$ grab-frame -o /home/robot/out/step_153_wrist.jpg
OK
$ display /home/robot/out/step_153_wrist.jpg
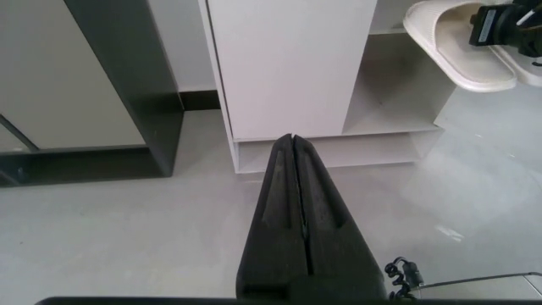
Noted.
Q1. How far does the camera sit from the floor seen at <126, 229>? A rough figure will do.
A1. I'd estimate 688 mm.

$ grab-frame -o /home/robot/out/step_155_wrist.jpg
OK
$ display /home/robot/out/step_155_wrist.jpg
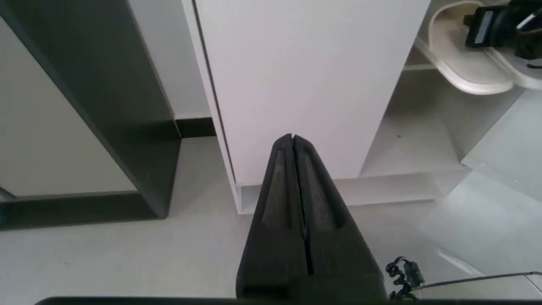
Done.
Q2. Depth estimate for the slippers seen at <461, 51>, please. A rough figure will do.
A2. The depth is 389 mm.

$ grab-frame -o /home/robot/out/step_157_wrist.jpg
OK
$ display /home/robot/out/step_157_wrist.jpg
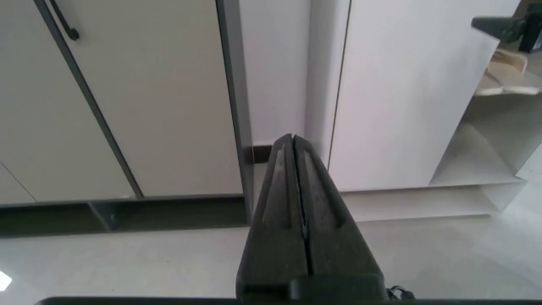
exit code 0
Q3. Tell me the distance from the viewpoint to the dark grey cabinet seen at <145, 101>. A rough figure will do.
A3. About 507 mm.

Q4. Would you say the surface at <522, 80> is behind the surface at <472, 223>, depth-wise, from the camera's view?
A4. no

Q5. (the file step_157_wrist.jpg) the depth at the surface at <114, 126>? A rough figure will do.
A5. Approximately 531 mm.

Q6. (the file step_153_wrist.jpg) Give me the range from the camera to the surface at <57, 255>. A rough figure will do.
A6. Depth: 653 mm.

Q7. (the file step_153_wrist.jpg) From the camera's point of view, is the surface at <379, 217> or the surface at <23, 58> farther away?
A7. I'd go with the surface at <379, 217>.

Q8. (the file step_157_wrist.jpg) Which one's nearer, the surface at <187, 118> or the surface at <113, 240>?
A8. Pretty sure it's the surface at <187, 118>.

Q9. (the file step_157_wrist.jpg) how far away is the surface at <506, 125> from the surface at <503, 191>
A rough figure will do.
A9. It comes to 182 mm.

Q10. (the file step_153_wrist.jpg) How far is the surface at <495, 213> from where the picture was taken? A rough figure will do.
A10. Around 701 mm.

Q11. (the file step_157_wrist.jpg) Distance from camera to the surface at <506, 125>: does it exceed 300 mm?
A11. yes

